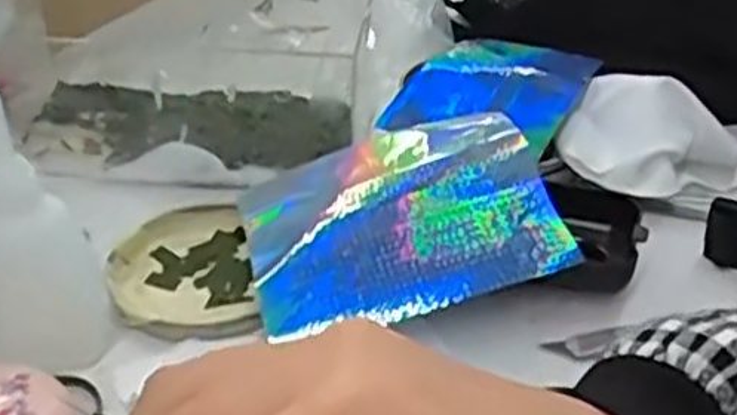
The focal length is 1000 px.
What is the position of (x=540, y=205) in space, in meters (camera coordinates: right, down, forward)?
(0.070, -0.001, 0.400)

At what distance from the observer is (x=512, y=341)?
0.387 m

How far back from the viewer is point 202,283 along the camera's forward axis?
1.376 ft

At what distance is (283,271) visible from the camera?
40.1 cm

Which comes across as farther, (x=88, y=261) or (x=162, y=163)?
(x=162, y=163)

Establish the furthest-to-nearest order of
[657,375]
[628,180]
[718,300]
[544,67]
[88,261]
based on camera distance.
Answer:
[544,67], [628,180], [718,300], [88,261], [657,375]

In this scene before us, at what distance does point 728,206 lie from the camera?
41.3cm

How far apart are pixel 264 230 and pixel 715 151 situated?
22.1 cm

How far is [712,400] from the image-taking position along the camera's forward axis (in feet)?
0.712

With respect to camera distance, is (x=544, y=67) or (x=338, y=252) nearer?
(x=338, y=252)

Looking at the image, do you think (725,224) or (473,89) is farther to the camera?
(473,89)

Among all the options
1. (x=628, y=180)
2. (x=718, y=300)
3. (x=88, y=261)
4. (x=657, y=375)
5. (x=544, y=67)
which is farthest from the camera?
(x=544, y=67)

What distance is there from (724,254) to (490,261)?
0.358 feet

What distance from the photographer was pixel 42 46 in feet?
1.735

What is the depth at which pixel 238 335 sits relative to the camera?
38.5 centimetres

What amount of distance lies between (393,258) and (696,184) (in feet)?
0.548

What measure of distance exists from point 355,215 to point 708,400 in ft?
0.696

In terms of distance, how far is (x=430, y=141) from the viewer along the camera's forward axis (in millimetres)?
438

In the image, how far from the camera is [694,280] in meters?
0.422

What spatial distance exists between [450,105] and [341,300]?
0.403ft

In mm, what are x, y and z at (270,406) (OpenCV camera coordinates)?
(-18, 38, 190)

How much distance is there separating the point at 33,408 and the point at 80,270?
58mm

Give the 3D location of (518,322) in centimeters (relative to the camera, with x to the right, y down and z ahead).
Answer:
(5.9, 4.5, 39.0)
